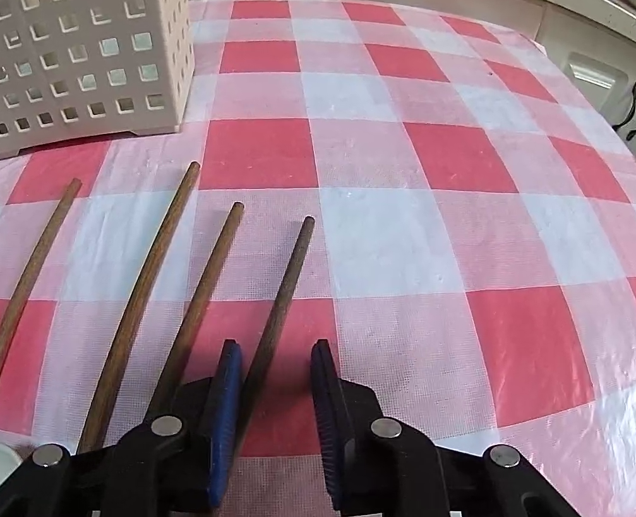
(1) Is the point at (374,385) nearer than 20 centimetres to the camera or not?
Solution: Yes
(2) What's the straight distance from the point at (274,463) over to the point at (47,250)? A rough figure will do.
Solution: 13 centimetres
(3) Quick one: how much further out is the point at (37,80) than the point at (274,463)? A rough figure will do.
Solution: 4 centimetres
